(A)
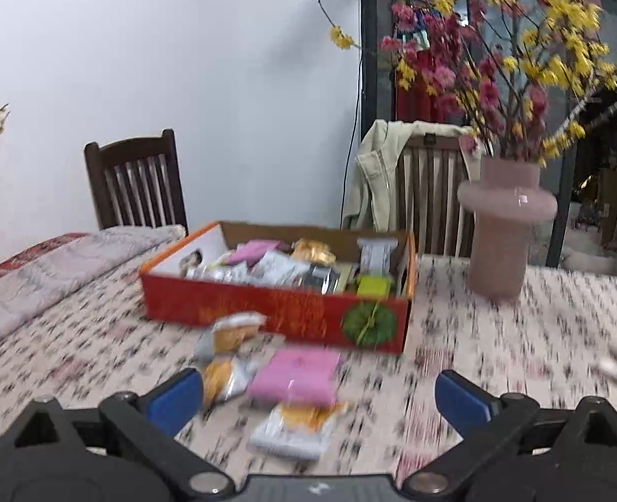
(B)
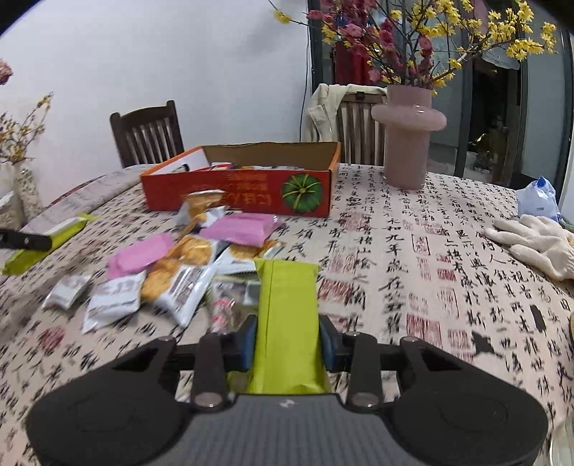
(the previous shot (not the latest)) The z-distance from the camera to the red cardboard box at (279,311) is 382 mm.
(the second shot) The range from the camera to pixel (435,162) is 1781 mm.
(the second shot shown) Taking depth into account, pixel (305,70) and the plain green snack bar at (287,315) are 1872 mm apart.
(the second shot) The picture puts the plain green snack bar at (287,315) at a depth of 128 mm.
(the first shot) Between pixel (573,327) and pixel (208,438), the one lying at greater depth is pixel (573,327).
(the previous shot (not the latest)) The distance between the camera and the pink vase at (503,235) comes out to 446 mm.
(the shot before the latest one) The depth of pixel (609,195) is 2681 mm.
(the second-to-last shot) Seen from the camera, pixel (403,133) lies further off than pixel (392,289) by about 681 mm.
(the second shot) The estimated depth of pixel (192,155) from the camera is 527 mm.
